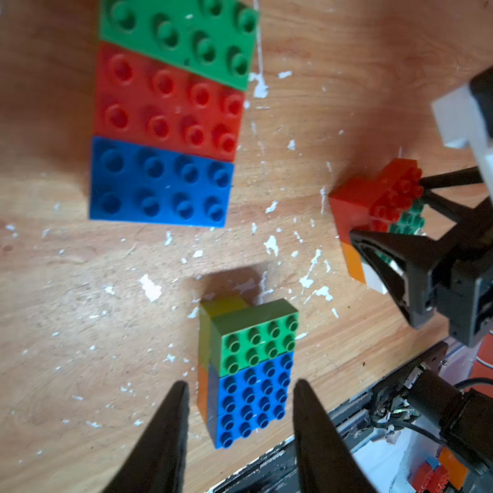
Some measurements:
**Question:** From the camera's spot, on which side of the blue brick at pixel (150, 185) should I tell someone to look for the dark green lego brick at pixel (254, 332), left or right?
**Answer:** right

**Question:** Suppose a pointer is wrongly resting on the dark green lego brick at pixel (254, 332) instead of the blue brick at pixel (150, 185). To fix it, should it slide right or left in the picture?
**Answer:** left

